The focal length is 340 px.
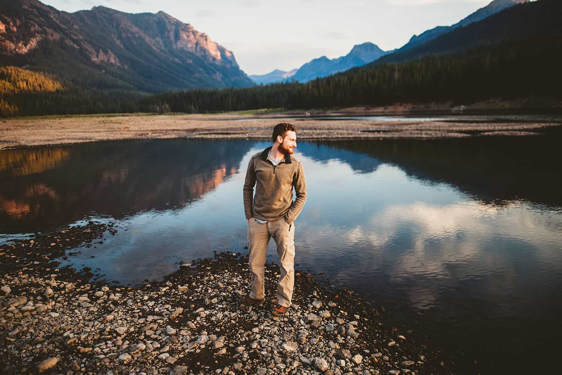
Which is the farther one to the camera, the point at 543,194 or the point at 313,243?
the point at 543,194

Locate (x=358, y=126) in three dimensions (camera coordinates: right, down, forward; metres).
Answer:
(12.76, -10.04, 55.88)

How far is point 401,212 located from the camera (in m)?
13.1

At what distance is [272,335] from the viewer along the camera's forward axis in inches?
224

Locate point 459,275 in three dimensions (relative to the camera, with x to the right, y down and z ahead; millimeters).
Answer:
(4136, 2044, 7848)

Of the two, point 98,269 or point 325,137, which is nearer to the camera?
point 98,269

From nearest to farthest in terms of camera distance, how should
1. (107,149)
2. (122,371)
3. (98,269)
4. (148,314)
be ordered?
1. (122,371)
2. (148,314)
3. (98,269)
4. (107,149)

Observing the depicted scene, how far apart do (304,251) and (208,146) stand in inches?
1122

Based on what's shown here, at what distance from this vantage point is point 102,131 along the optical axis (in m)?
59.4

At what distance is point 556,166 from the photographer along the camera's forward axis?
20.4 metres

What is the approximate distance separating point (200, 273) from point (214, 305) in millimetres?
1571

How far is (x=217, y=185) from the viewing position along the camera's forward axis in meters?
18.8

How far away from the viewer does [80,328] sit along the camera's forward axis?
5906 millimetres

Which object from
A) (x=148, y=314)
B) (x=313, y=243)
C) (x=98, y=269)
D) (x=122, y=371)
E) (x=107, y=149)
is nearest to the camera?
(x=122, y=371)

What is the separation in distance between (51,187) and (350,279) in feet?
57.8

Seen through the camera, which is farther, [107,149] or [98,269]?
[107,149]

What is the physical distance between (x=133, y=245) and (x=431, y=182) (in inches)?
578

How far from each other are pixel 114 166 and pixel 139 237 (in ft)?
52.4

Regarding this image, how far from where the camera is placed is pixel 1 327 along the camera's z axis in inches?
238

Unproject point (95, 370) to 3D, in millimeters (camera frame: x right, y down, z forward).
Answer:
(-2702, 2664, 4930)

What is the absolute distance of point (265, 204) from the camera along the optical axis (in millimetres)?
6152

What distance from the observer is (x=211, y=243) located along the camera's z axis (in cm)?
1018

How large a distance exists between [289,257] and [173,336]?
2.37 meters
